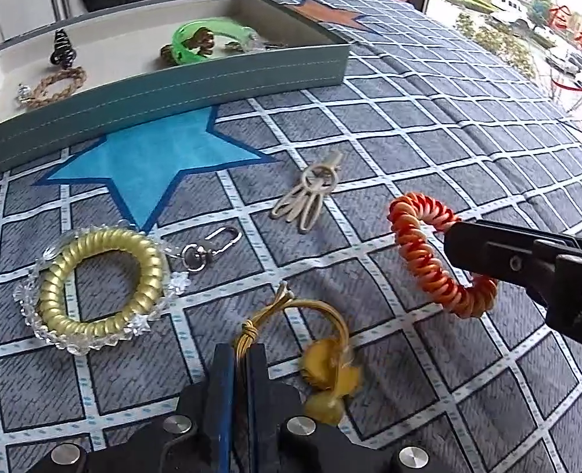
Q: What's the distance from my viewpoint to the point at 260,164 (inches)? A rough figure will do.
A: 8 in
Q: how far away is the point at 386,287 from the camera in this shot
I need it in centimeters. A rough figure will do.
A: 15 cm
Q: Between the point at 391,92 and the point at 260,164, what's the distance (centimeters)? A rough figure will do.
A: 15 cm
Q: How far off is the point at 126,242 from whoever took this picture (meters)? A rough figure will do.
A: 0.14 m
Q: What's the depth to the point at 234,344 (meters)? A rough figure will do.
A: 0.12 m
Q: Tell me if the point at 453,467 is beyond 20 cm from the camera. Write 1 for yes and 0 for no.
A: 0
